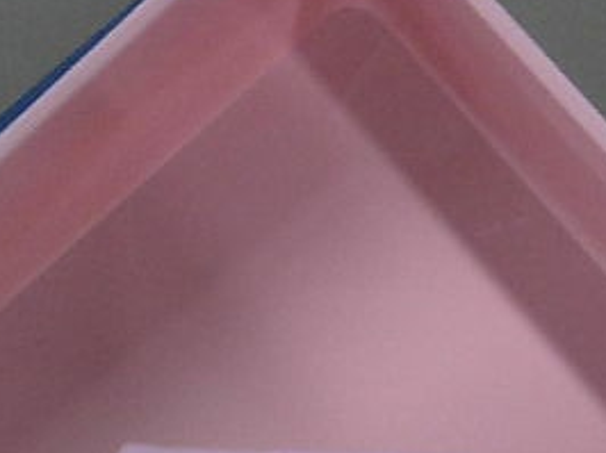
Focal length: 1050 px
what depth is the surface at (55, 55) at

approximately 0.307 meters

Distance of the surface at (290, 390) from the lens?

approximately 0.302 meters

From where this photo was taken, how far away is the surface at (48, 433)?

approximately 0.310 meters

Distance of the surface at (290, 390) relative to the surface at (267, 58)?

approximately 0.094 meters

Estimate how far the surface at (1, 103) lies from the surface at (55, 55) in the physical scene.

approximately 0.022 meters

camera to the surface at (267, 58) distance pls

approximately 0.293 meters

